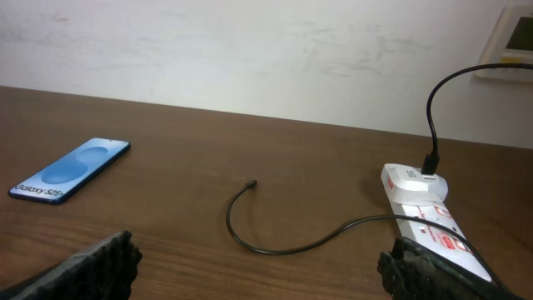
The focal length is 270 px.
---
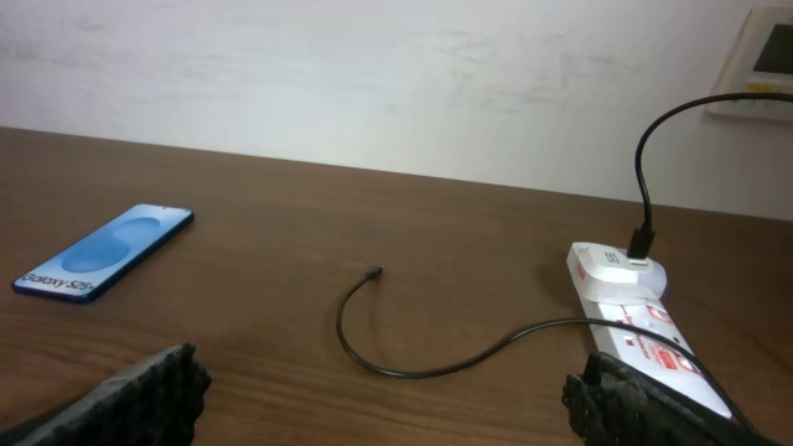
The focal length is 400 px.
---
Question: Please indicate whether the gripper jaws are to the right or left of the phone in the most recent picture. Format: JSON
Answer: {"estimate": "right"}

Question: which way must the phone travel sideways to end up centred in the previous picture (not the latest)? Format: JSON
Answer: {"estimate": "right"}

